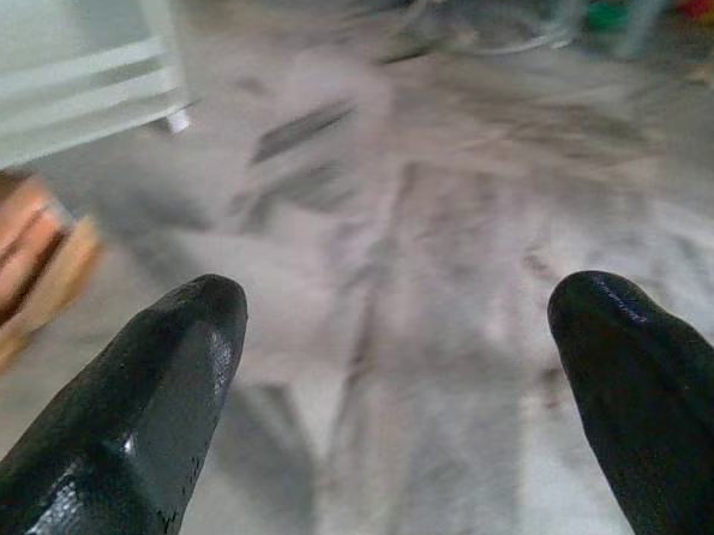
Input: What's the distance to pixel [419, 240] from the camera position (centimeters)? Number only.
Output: 107.4
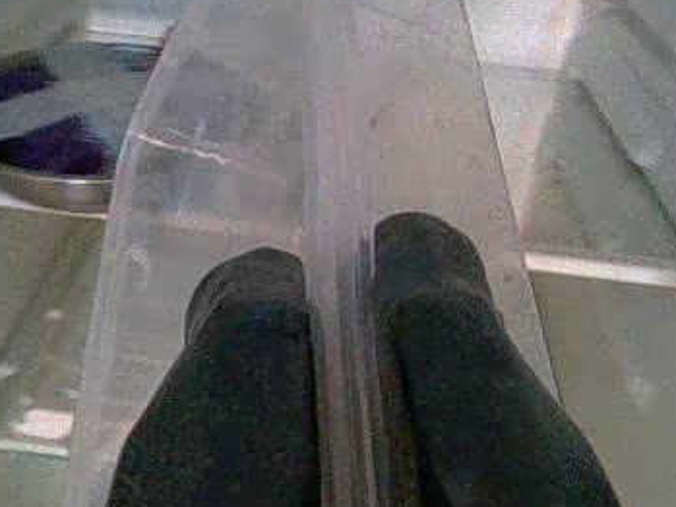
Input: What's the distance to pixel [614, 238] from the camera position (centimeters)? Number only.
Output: 45.5
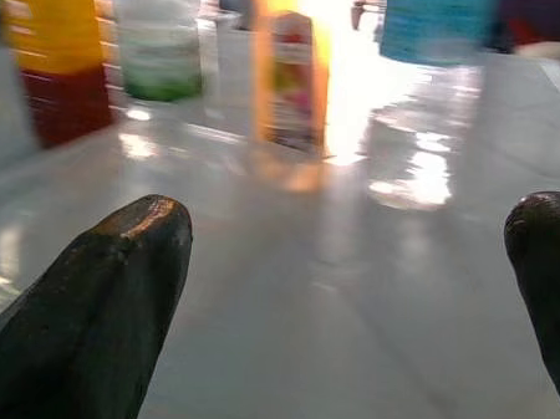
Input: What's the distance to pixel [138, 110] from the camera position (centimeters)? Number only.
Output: 35.8
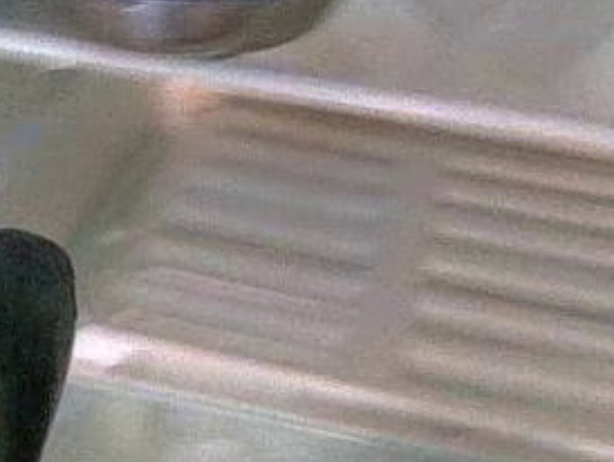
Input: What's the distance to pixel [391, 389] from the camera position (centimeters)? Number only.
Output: 42.6
